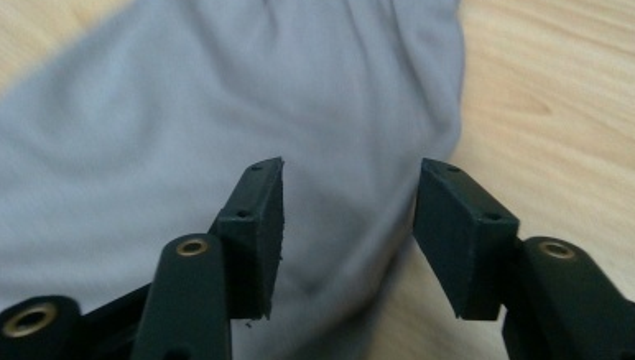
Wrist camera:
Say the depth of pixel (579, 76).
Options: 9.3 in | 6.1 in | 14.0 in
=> 6.1 in
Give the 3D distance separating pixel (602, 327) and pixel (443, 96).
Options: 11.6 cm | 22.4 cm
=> 11.6 cm
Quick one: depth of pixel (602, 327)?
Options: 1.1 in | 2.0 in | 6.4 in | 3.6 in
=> 2.0 in
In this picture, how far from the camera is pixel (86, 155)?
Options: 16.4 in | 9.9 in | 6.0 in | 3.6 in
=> 6.0 in
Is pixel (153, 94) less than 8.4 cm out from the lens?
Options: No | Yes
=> No
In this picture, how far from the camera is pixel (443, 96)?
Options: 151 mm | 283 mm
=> 151 mm
